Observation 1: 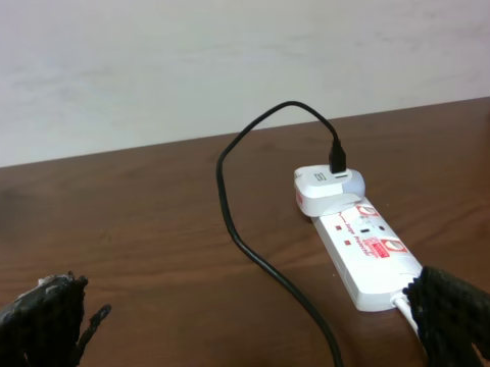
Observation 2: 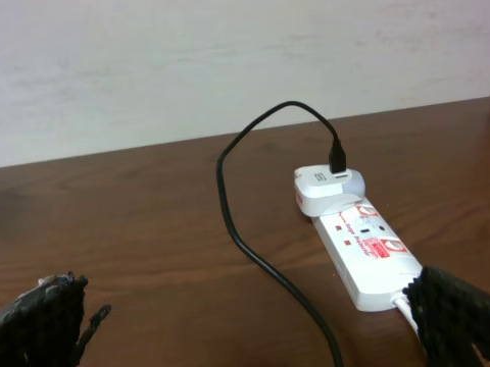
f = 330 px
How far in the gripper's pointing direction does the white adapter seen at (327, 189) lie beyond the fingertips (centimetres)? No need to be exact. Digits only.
23

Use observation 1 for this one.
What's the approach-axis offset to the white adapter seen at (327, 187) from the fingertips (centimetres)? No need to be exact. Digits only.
23

